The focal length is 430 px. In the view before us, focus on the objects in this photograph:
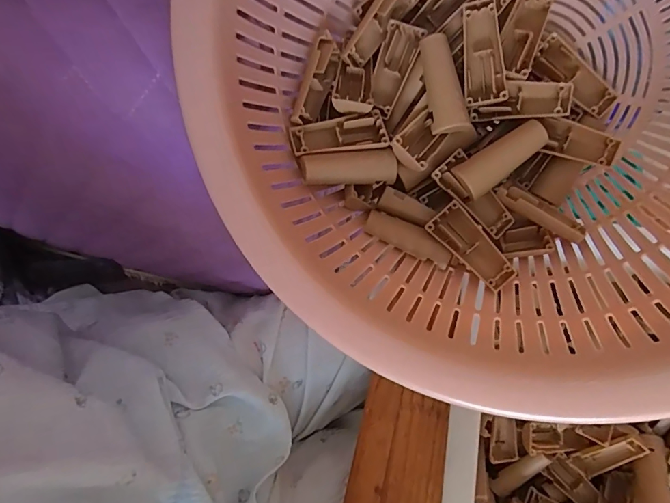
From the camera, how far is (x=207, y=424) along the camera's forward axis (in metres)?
0.382

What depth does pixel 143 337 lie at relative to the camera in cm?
39.7

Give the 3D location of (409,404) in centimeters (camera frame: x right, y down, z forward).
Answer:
(6.6, 13.6, 37.7)

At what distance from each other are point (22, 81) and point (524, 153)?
24.9 cm

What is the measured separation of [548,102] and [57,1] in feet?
0.802

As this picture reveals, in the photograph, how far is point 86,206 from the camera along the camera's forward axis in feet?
1.035

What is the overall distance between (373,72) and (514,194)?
100mm

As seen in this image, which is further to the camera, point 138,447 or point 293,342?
point 293,342

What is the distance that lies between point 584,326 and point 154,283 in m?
0.469

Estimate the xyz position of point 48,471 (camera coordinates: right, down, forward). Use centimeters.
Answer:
(-14.7, 11.4, 23.2)

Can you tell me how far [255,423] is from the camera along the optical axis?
0.396 metres

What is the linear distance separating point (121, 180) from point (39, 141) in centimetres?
4.4

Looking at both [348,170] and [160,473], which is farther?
[160,473]

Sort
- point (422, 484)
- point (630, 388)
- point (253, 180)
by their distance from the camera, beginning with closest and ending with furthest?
point (630, 388) < point (253, 180) < point (422, 484)

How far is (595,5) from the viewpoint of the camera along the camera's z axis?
218mm

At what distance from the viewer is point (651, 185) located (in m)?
0.213

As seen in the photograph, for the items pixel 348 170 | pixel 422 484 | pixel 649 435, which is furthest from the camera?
pixel 422 484

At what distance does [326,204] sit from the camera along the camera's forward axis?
0.754ft

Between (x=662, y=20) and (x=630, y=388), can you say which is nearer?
(x=630, y=388)

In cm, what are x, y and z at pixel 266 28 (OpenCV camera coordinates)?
(-3.3, -10.8, 21.0)

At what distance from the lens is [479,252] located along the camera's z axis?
0.726ft

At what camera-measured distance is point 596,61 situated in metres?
0.224

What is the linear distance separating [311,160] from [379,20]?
0.273ft
